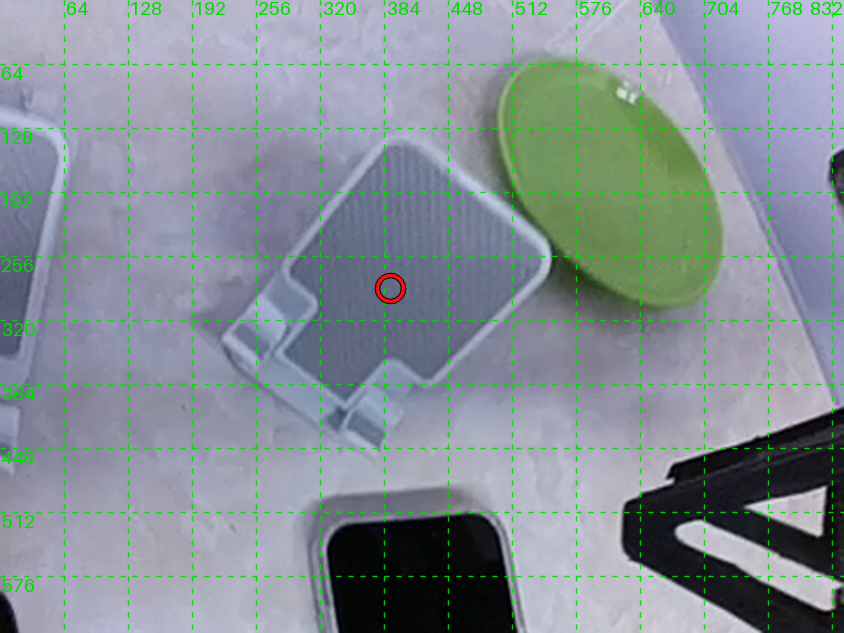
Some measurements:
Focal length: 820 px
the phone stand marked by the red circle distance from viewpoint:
10 inches
